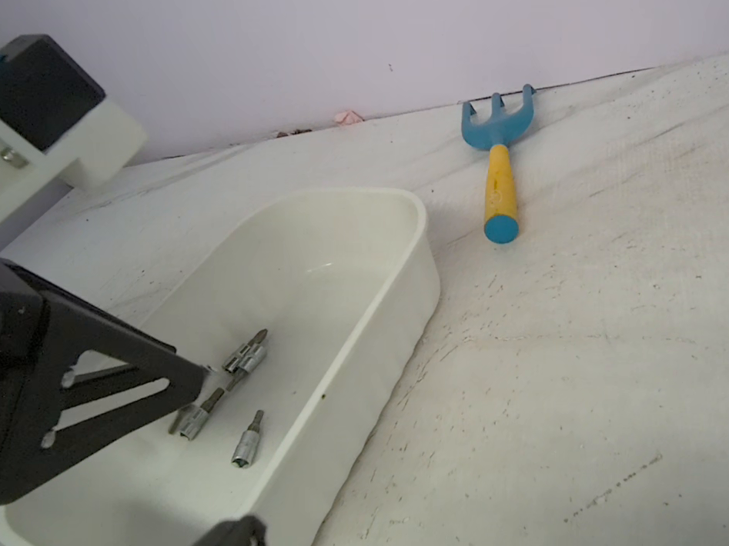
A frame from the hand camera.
Could you estimate how far the point at x=71, y=121 is from the camera? About 218 mm.
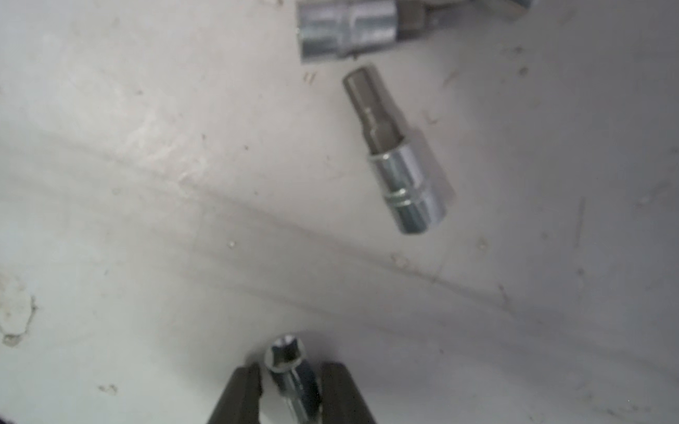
Could you estimate how far the point at x=179, y=261 is from the camera? About 85 mm.
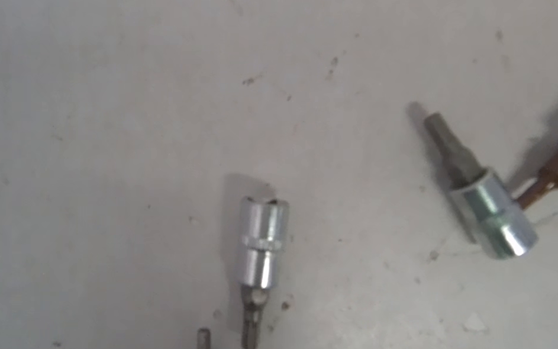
Could you estimate how far the point at x=555, y=258 is from the camera? About 111 mm.
